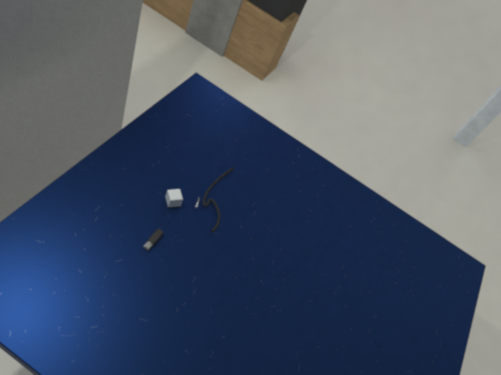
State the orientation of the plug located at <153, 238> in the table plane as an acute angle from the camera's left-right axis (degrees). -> 61
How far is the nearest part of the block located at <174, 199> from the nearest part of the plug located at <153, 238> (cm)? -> 6.6
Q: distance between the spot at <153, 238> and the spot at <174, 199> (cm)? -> 10.2
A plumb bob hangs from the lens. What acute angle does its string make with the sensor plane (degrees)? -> 48
